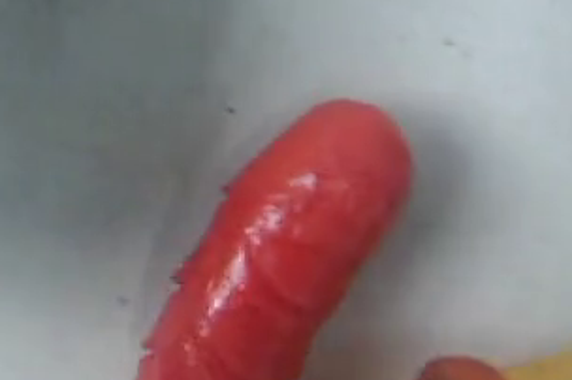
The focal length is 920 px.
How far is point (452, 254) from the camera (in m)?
0.176
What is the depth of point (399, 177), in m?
0.156
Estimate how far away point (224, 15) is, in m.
0.172
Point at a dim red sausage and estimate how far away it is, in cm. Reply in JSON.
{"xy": [309, 207], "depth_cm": 15.4}
